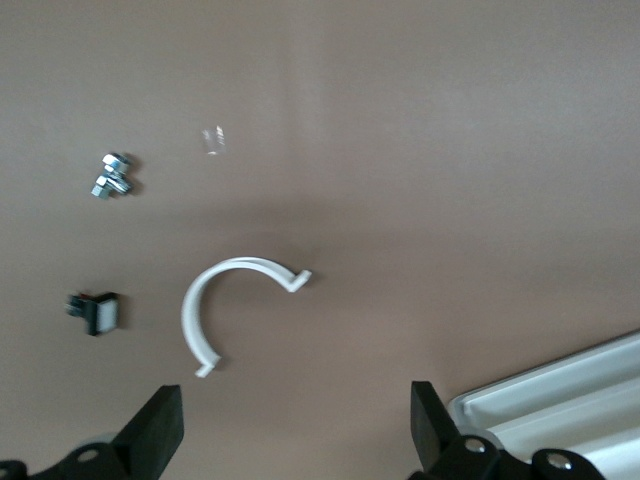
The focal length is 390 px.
1. For the TCP to reach the metal fitting at <112, 180>, what translation is needed in the TCP frame?
A: right: 24.2 cm, up: 11.2 cm and forward: 30.7 cm
B: left: 24.2 cm, up: 11.2 cm and forward: 30.7 cm
C: right: 24.2 cm, down: 11.2 cm and forward: 30.7 cm
D: left: 24.2 cm, down: 11.2 cm and forward: 30.7 cm
B: left: 24.2 cm, up: 11.2 cm and forward: 30.7 cm
